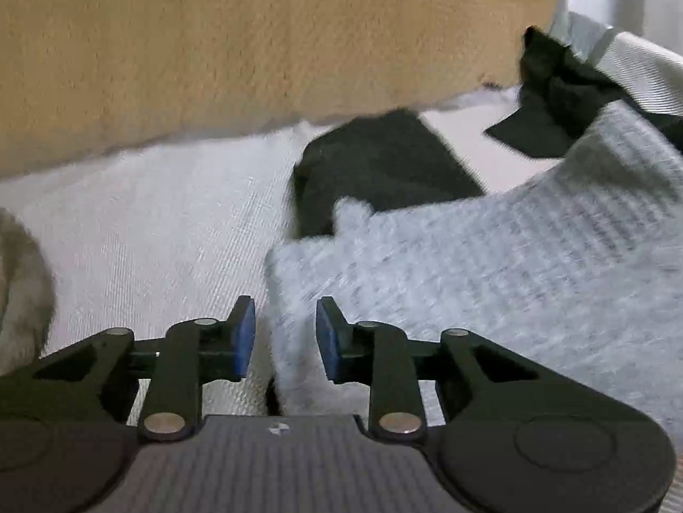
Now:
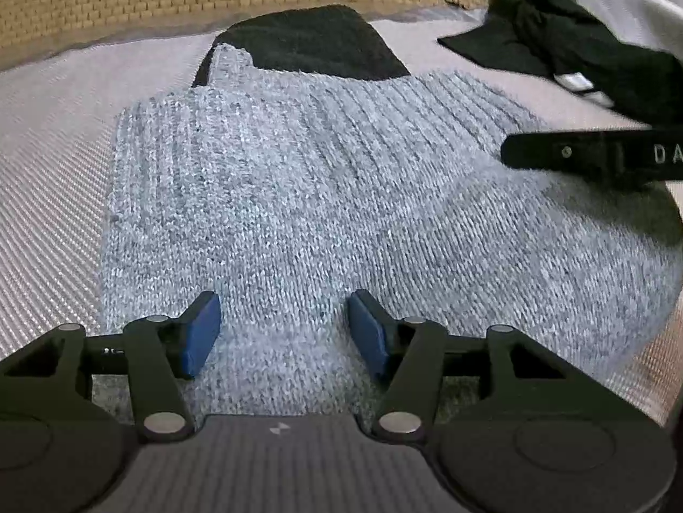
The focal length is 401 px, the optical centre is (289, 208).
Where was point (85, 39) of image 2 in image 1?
[134, 137]
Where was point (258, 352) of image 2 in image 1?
hidden
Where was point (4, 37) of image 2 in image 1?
[46, 133]
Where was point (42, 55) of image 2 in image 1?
[89, 153]
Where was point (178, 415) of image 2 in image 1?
on the gripper
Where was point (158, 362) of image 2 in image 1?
on the gripper
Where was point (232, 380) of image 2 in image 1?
hidden
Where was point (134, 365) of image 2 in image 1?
on the gripper
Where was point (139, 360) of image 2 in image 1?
on the gripper
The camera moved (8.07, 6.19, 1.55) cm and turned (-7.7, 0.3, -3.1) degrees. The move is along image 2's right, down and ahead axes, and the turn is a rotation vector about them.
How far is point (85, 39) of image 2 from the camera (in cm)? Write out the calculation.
In image 1: (134, 137)
Lens distortion: too large to triangulate
Depth ~ 46.2 cm
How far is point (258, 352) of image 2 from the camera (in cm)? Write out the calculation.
In image 1: hidden, so can't triangulate
Depth ~ 13.2 cm
